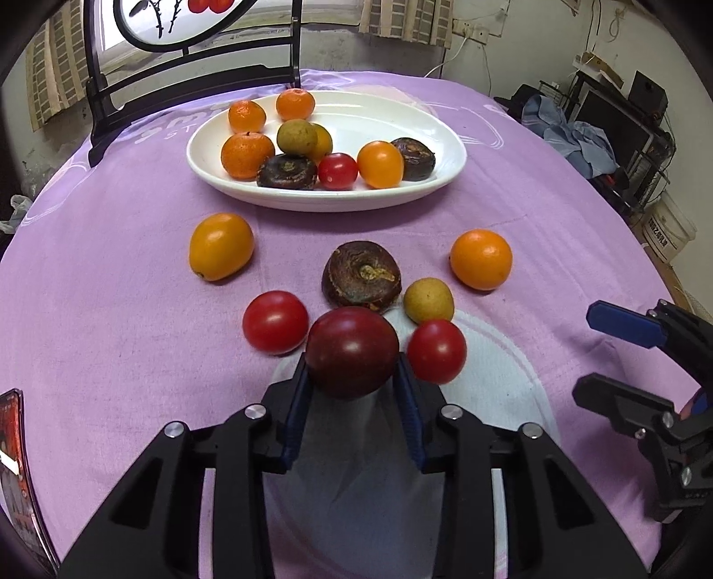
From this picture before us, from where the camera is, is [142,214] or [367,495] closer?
[367,495]

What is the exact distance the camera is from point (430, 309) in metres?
0.13

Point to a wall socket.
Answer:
[472, 32]

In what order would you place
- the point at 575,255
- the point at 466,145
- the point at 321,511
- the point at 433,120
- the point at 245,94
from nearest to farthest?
the point at 321,511 → the point at 575,255 → the point at 433,120 → the point at 466,145 → the point at 245,94

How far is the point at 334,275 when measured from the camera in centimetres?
13.6

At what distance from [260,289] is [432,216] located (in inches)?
5.41

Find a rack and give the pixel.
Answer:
[650, 145]

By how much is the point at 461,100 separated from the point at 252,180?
440mm

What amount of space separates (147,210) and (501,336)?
0.28 meters

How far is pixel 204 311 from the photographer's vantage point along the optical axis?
0.450 ft

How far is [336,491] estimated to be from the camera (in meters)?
0.10

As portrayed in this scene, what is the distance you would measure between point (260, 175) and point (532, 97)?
117.7 centimetres

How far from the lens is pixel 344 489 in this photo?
0.10 m

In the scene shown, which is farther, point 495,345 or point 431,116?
point 431,116

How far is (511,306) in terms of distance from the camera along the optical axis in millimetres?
159

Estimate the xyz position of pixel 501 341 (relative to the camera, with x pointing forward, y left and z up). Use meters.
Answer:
(0.144, -0.089, -0.029)

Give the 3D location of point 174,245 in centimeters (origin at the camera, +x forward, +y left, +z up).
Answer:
(16.1, 12.4, 3.4)

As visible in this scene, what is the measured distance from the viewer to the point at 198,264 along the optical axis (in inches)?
5.17

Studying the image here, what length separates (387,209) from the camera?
0.20 metres
